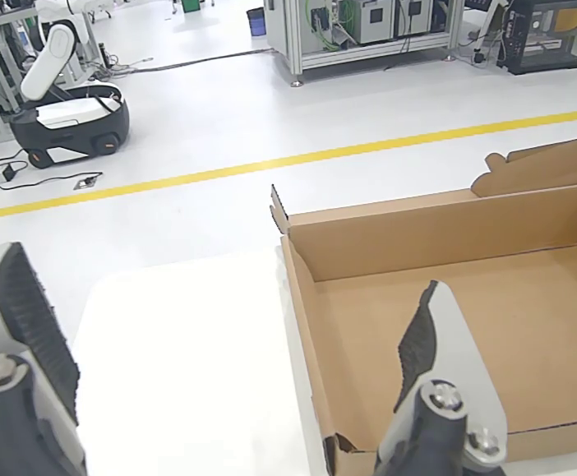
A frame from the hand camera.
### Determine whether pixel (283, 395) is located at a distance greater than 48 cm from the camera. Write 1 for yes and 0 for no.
0

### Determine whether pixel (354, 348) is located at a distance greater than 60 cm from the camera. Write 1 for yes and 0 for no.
0

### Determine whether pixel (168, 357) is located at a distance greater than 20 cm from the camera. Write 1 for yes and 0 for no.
1

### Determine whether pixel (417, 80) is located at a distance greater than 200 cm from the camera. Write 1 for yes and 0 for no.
1

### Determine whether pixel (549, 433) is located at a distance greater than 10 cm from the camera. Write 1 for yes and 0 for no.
1

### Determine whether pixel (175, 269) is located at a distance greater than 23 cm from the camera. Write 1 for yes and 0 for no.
1

